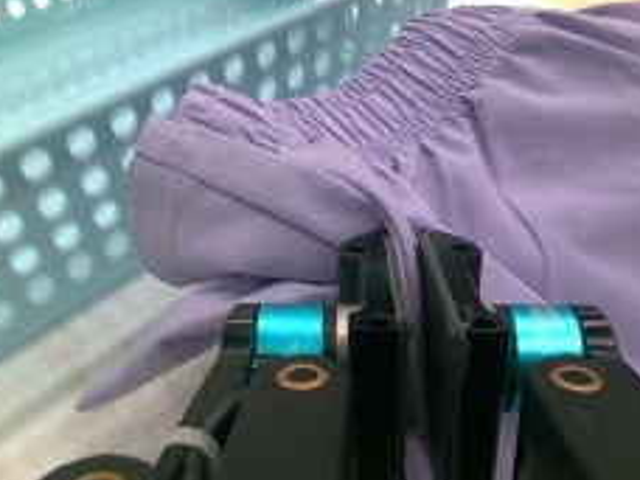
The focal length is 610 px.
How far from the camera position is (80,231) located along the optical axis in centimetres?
21.2

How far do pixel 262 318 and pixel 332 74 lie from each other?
0.195 meters

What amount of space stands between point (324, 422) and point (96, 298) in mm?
193

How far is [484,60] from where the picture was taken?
0.181 metres

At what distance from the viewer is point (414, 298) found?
0.096 metres

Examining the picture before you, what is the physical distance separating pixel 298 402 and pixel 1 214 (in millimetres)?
153

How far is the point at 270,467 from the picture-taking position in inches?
2.25

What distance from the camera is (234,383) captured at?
0.261ft

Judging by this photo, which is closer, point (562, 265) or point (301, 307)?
point (301, 307)

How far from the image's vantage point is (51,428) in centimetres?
20.2

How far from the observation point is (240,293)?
0.122 metres

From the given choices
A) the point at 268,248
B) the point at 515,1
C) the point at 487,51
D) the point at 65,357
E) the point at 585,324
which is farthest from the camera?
the point at 515,1

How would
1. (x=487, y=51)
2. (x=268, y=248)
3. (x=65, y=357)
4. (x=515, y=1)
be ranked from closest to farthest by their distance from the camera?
(x=268, y=248), (x=487, y=51), (x=65, y=357), (x=515, y=1)

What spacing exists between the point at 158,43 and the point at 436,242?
322 mm

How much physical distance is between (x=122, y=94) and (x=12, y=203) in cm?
4.6

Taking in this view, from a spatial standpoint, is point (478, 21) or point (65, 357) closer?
point (478, 21)

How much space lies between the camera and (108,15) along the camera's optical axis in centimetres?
39.4

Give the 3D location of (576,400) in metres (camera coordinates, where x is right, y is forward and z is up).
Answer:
(0.029, 0.066, -0.018)

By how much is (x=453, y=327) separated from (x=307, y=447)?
0.096 ft

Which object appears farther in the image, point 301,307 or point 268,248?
point 268,248

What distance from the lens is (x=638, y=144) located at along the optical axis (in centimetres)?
15.3

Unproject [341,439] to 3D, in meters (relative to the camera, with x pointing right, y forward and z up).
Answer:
(0.002, 0.061, -0.020)

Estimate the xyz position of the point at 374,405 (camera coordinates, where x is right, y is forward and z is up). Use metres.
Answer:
(0.008, 0.082, -0.023)
